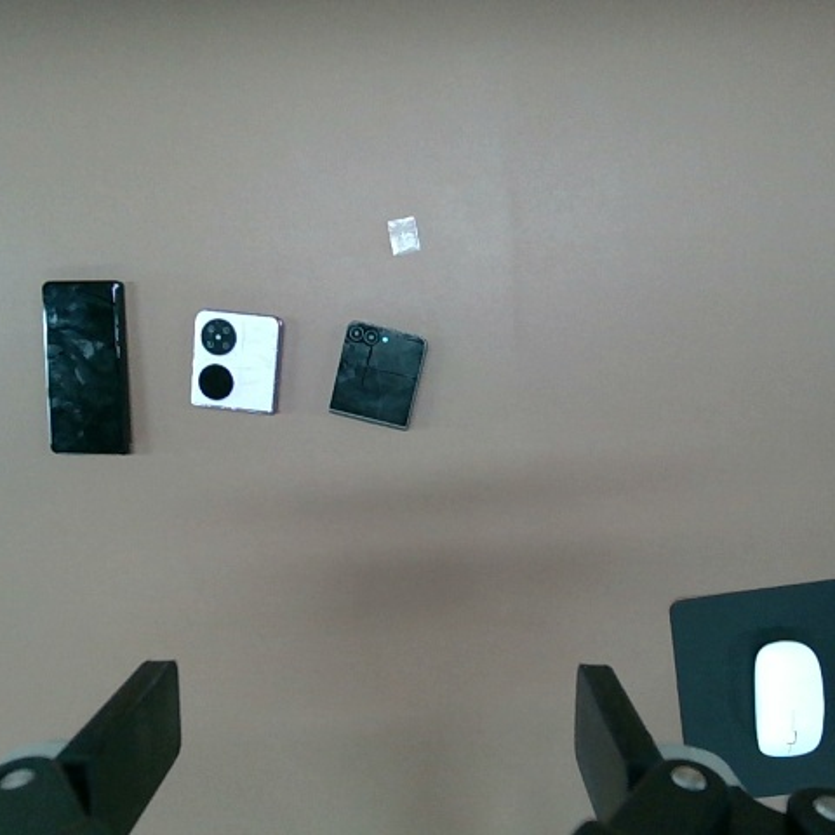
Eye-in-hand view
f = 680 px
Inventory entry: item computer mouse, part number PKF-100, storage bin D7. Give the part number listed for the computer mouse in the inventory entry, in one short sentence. The part number listed for the computer mouse is PKF-100.
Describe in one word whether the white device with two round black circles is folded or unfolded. Folded
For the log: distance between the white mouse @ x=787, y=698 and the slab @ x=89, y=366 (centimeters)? About 70.2 centimeters, straight-line.
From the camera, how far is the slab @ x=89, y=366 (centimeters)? About 60.7 centimeters.
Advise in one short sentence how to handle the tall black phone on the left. Grip it gently by its long edges to avoid scratching or pressing on its glossy surface.
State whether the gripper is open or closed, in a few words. The gripper is open.
